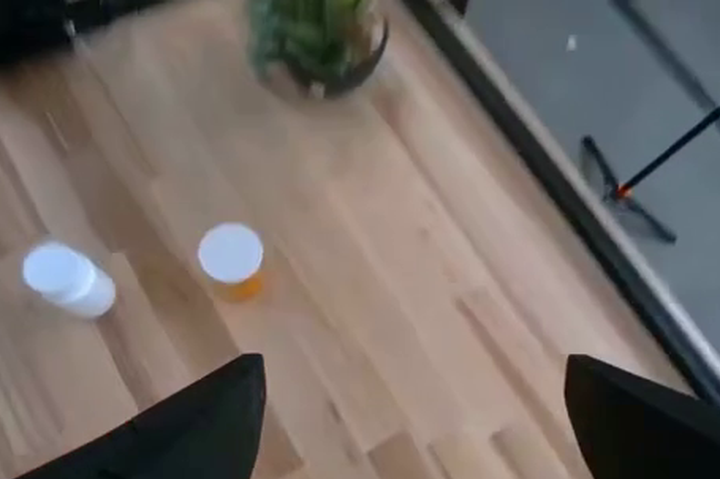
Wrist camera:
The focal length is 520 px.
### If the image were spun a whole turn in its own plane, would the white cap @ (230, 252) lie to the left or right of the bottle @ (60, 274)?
Right

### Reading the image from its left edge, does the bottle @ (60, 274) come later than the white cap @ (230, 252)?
No

